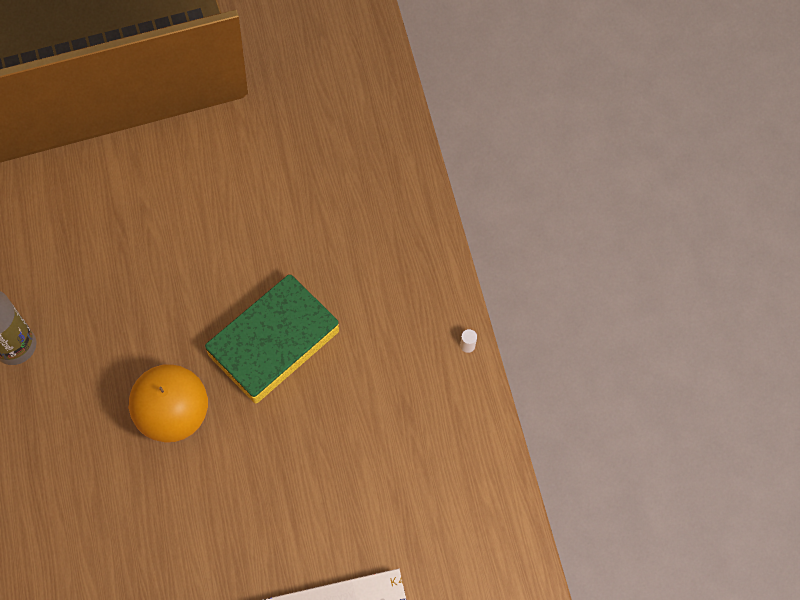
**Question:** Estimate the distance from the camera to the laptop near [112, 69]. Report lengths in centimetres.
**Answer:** ~113.3 centimeters

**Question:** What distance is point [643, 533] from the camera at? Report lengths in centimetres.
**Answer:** ~181.6 centimeters

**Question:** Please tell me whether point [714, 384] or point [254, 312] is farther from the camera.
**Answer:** point [714, 384]

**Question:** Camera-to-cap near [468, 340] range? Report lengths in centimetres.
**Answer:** ~116.2 centimeters

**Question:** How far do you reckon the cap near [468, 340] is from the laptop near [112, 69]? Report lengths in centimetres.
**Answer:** ~43.6 centimeters

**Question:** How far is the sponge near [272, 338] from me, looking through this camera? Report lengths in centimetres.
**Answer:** ~115.8 centimeters

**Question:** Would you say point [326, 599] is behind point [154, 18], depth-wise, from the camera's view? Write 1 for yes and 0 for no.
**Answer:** 0

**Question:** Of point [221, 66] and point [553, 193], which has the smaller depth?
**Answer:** point [221, 66]

